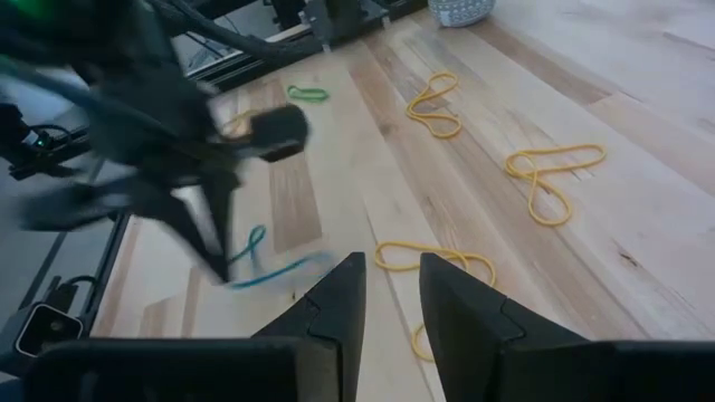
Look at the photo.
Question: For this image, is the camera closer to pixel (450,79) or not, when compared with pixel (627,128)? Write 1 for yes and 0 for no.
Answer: 0

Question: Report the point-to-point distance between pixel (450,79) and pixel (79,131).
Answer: I'd say 65.3 cm.

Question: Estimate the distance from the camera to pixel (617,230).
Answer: Roughly 24.5 cm from the viewpoint.

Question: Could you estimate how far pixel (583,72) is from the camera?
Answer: I'd say 36.8 cm.

